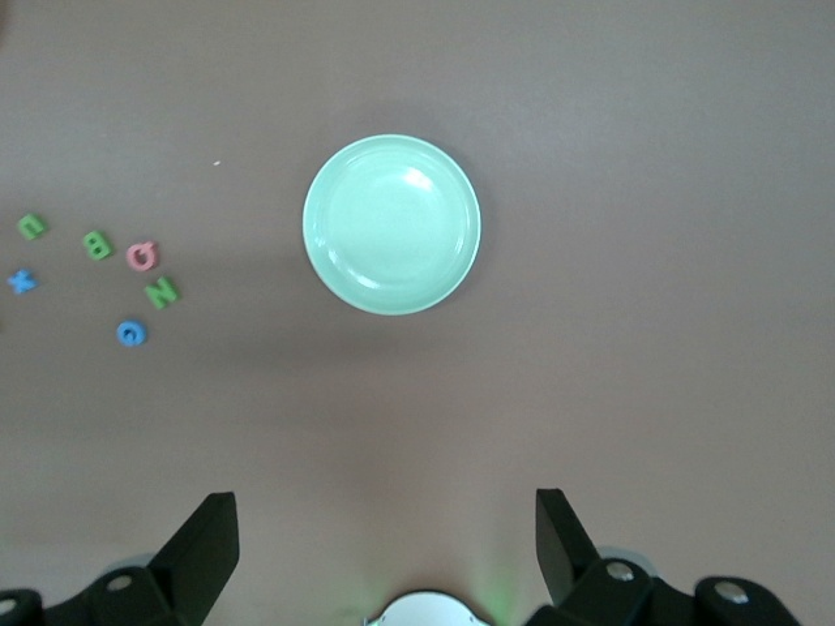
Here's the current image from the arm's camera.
Determine whether the green plate at (393, 218) is within 70 centimetres of the end-effector fingertips. yep
